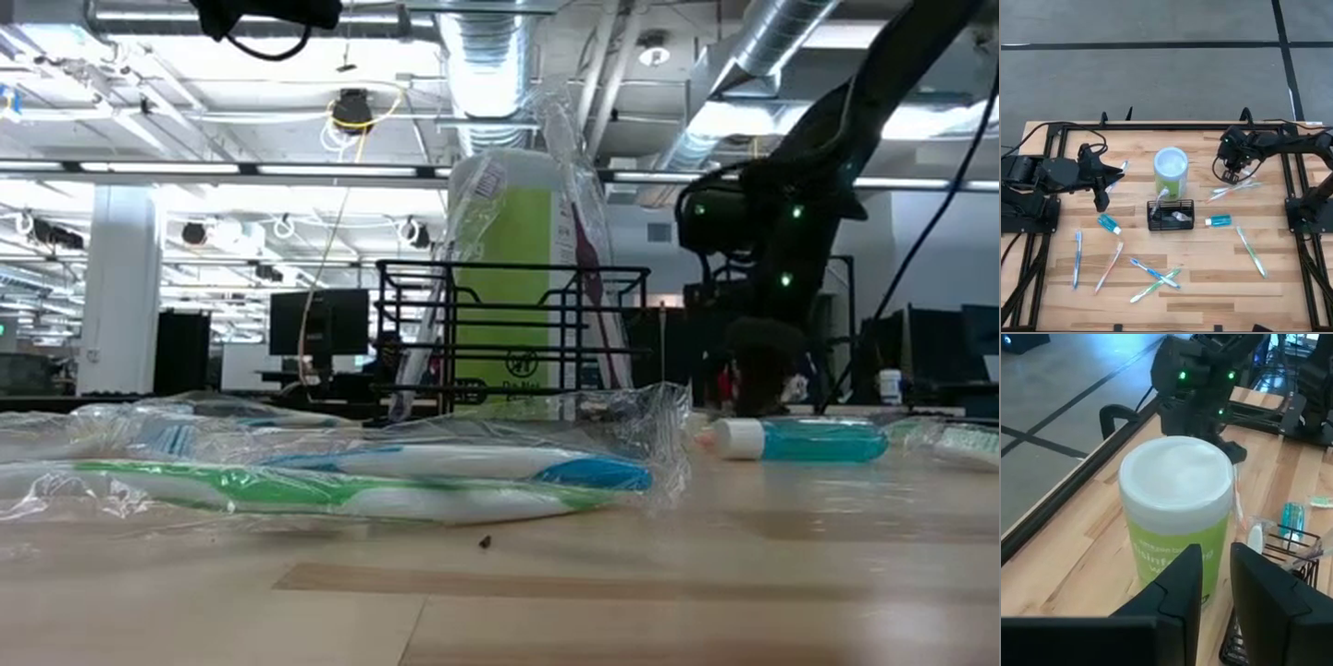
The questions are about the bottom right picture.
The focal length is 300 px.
How far is the lime-green cup at (1174, 518) displaced sideways from the gripper fingers (cm)? Format: JSON Count right as positive. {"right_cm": -2.4}
How far is the lime-green cup at (1174, 518) beyond where the jaws currently end, along the gripper axis (cm)? Format: JSON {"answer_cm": 12.8}
